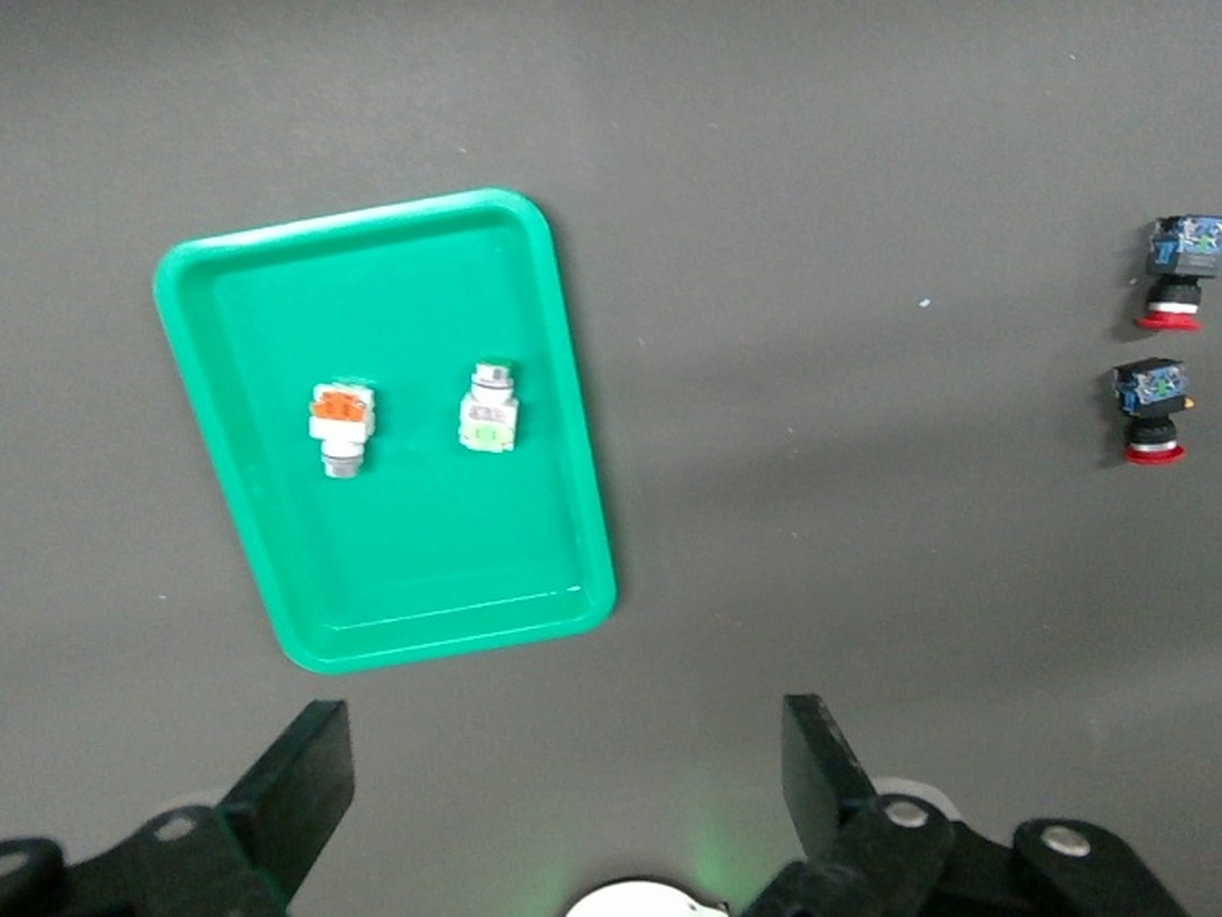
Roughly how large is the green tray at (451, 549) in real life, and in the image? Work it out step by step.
Physical size ≈ 33.3 cm
Opposite edges: (344, 215), (425, 658)
Apparent size = sqrt((425 - 344)^2 + (658 - 215)^2) = 450 px
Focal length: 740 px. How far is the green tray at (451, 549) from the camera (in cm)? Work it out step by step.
Depth = focal length * physical size / apparent size = 740 * 33.3 / 450 = 54.8 cm
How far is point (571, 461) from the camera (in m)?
0.54
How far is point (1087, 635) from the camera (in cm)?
63.6
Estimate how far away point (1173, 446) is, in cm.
55.0
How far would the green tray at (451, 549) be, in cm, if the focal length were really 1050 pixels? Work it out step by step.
Depth = focal length * physical size / apparent size = 1050 * 33.3 / 450 = 77.7 cm
